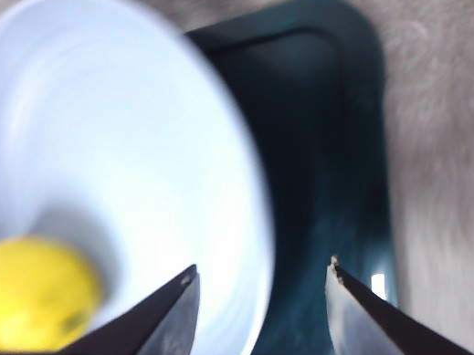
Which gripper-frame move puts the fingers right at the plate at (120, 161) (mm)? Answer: Left: 73 millimetres / up: 14 millimetres / forward: 96 millimetres.
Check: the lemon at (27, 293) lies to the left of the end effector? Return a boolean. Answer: True
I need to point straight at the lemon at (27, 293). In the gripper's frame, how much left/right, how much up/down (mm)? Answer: Left: 111 millimetres / down: 40 millimetres.
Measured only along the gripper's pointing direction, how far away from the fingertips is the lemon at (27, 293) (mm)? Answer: 60 millimetres.
